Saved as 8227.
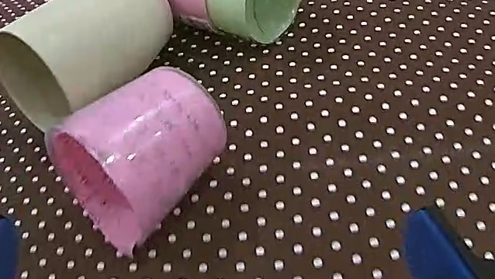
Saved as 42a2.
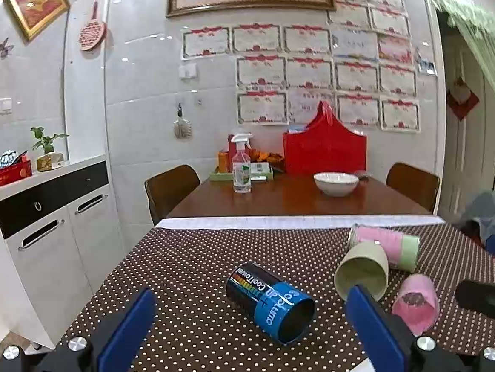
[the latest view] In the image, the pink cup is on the right.
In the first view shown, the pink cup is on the left.
